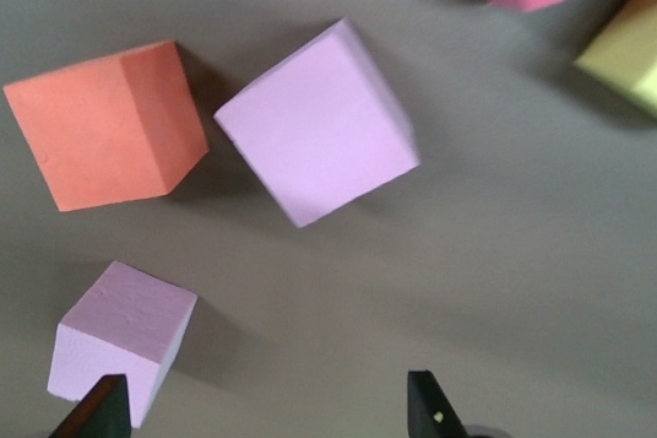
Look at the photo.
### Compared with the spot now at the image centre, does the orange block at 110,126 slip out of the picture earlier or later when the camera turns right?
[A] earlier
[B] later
A

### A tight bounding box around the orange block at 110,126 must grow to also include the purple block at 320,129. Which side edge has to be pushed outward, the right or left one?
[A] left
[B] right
B

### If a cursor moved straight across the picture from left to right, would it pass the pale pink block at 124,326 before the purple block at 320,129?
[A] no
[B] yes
B

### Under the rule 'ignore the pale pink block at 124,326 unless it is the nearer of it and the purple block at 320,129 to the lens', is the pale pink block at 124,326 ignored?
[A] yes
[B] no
A

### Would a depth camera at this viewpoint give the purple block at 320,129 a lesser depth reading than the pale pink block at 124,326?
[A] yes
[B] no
A

